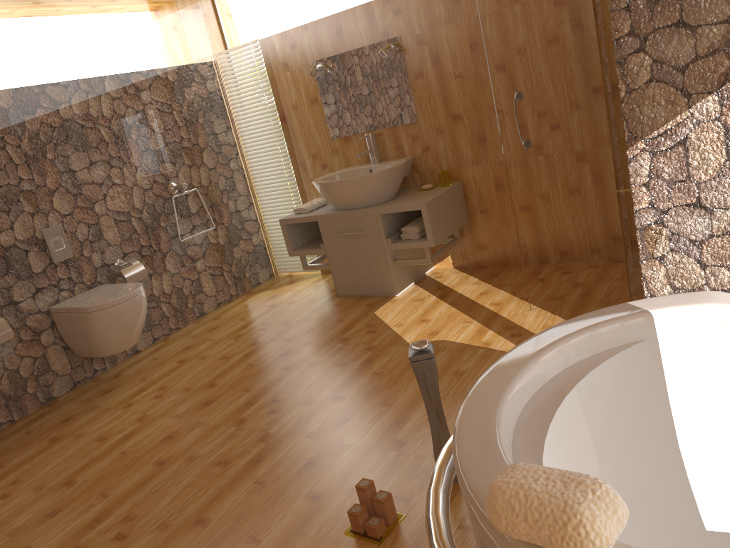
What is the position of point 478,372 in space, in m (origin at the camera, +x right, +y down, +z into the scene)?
(0.49, 0.43, 2.72)

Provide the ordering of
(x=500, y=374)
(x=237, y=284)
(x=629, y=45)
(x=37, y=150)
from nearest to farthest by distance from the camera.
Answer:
(x=500, y=374) → (x=629, y=45) → (x=37, y=150) → (x=237, y=284)

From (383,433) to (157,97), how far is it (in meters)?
2.96

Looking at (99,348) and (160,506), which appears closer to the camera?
(160,506)

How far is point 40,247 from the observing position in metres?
3.58

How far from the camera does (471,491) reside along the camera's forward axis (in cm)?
89

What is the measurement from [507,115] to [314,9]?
199 cm

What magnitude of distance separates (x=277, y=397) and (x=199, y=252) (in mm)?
1882

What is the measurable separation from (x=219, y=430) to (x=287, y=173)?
244cm

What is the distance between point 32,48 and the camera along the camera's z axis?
141 inches

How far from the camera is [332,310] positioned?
13.1 feet

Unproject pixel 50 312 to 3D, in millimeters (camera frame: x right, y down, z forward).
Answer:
(-1799, 222, 3614)

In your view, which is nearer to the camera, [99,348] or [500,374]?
[500,374]

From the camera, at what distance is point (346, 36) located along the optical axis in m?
4.05

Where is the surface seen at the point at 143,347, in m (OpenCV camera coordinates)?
(-1.44, 0.48, 4.11)

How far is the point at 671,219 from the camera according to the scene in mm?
2217

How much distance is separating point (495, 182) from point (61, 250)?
2.60 metres

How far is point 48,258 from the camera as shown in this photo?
3619 millimetres

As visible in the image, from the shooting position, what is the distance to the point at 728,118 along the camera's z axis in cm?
202

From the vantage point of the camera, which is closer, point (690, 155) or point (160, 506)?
point (690, 155)

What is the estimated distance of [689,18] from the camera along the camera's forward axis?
1.98m

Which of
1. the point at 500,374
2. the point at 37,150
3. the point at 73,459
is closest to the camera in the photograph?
the point at 500,374

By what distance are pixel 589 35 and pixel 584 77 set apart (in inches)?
7.5
